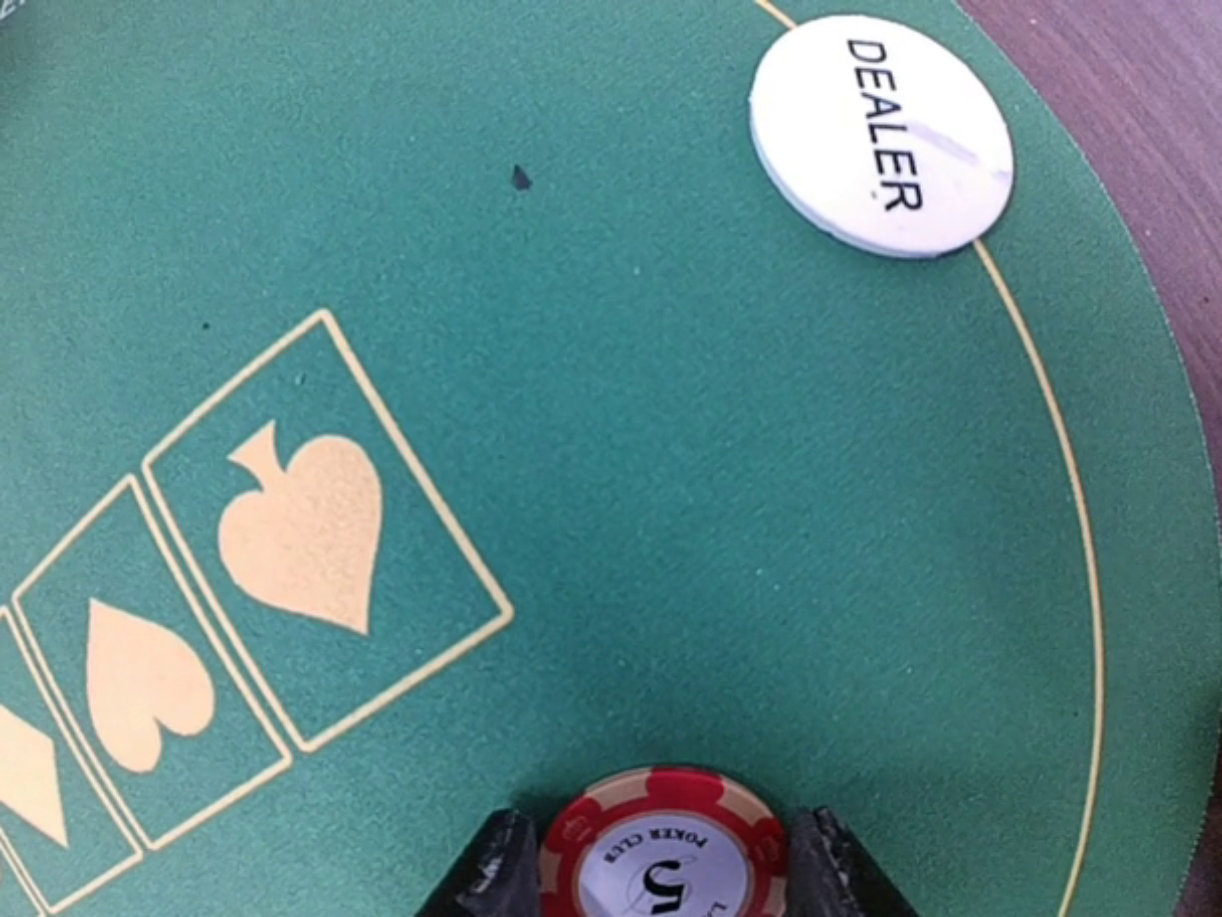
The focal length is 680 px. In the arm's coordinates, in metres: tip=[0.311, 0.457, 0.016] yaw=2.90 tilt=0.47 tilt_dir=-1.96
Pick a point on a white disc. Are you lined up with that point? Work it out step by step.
White disc: at (881, 135)
Going straight down, the gripper lands at: (663, 844)
Gap right in the picture ≈ 0.038 m
Gap up in the picture ≈ 0.109 m
Picture right, in the arm's axes = (cos(yaw), sin(yaw)) = (cos(2.90), sin(2.90)) = (-0.971, 0.239)
Picture up, in the arm's axes = (-sin(yaw), cos(yaw)) = (-0.239, -0.971)
Move = gap right · picture right + gap up · picture up = 0.038 · (-0.971, 0.239) + 0.109 · (-0.239, -0.971) = (-0.063, -0.097) m
New position = tip + move = (0.311, 0.457) + (-0.063, -0.097) = (0.248, 0.360) m
Distance to move = √((-0.063)² + (-0.097)²) = 0.116 m
Lined up (within 0.02 m)? 0.116 ≥ 0.02, so no
